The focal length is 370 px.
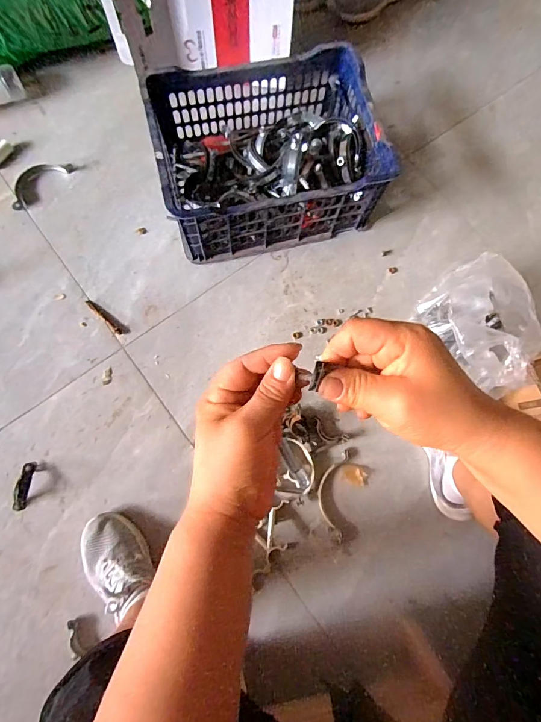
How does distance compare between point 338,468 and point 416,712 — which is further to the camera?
point 338,468

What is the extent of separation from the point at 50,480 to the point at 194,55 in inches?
38.98

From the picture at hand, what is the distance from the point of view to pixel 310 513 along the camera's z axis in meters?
0.69

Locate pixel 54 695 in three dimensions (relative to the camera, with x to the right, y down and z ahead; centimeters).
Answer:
(-16.3, 25.3, 28.0)

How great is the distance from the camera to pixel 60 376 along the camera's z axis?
724mm

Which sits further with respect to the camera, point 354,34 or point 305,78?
point 354,34

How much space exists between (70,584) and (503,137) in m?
1.34

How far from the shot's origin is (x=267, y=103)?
82.3cm

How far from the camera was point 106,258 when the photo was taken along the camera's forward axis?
801mm

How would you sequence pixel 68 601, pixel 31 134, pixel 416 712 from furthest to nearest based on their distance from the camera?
pixel 31 134, pixel 68 601, pixel 416 712

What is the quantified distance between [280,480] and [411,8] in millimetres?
1327

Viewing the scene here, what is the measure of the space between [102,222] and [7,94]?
42.4cm

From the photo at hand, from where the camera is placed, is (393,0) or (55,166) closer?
(55,166)

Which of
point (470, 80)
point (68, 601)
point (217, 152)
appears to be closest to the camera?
point (68, 601)

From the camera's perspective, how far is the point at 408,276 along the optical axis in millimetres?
823

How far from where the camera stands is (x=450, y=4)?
3.406 ft

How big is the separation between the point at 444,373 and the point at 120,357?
67.1 centimetres

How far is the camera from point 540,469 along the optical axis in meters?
0.21

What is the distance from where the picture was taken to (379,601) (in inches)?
26.09

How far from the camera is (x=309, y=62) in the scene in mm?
770

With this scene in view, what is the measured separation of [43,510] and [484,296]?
0.87 m

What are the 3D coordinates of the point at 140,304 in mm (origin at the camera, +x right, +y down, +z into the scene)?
(-271, -118, 773)

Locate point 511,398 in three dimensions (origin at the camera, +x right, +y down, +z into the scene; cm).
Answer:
(47.8, 7.5, 73.4)
